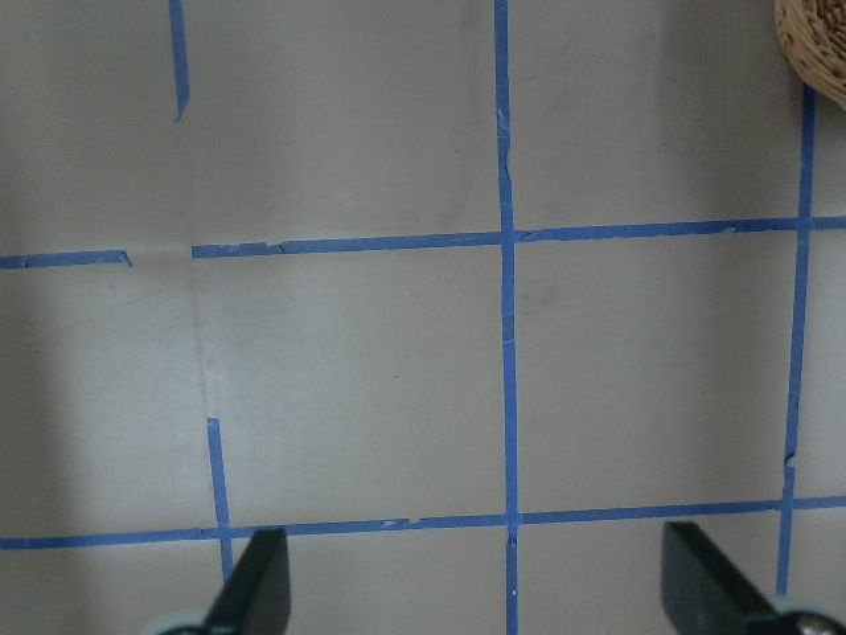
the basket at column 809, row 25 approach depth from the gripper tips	10.3in
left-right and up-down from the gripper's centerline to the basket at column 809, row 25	Right: 9.3in, up: 8.6in
